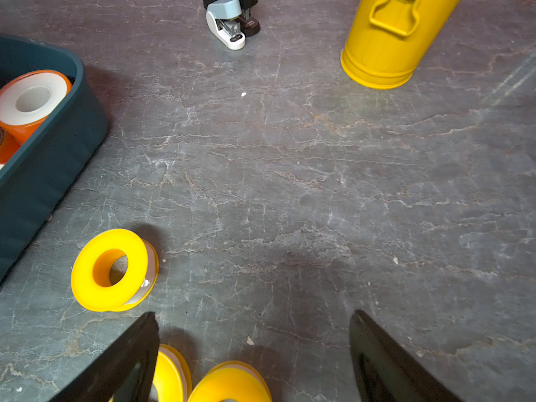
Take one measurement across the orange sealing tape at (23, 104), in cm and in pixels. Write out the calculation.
Real span: about 6.8 cm
Edges: (2, 127), (52, 70)
Span in the image = sqrt((52 - 2)^2 + (127 - 70)^2) = 76 px
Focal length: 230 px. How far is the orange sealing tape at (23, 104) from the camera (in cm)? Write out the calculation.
Depth = focal length * real span / span in the image = 230 * 6.8 / 76 = 20.6 cm
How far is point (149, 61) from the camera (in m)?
0.309
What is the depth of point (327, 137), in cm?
25.3
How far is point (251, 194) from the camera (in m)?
0.226
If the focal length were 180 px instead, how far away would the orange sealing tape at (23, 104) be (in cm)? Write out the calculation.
Depth = focal length * real span / span in the image = 180 * 6.8 / 76 = 16.1 cm
